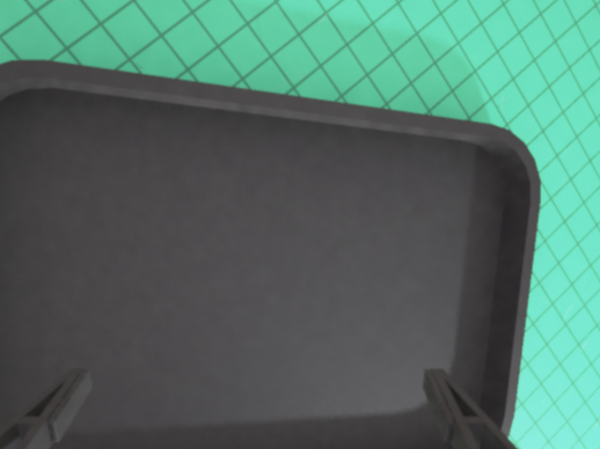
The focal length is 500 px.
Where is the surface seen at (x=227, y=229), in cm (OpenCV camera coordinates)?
(-3.7, 0.3, 25.6)

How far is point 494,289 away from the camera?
1.016 feet

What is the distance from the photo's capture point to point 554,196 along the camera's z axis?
0.322 meters

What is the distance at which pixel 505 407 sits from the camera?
293 mm

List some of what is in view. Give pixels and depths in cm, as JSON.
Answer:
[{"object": "tray", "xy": [218, 287], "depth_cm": 25.6}]

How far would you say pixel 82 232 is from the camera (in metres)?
0.235

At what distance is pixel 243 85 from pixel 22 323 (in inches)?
6.18

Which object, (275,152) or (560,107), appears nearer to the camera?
(275,152)

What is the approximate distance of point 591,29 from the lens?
0.321 metres

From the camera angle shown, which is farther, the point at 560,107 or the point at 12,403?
the point at 560,107

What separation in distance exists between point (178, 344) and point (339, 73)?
166mm

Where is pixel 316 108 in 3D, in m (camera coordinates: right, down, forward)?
(0.008, -0.056, 0.243)

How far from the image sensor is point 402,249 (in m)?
0.288

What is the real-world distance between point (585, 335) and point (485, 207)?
0.124 m

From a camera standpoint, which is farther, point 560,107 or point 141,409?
point 560,107

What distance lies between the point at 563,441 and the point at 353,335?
18.5 cm

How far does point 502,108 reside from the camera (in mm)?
305

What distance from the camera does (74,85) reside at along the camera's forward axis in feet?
0.711
